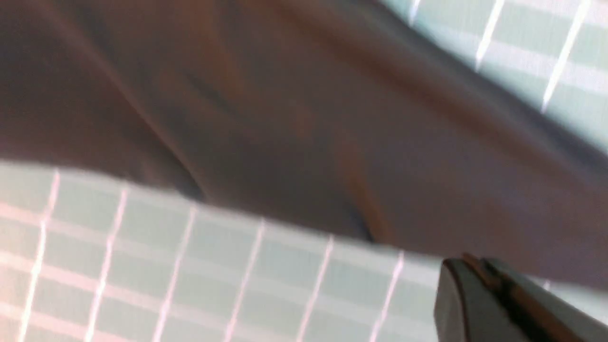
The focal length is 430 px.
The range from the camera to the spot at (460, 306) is 87 millimeters.
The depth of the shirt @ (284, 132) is 274 millimeters.
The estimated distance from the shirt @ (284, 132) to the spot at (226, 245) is 86 millimeters.
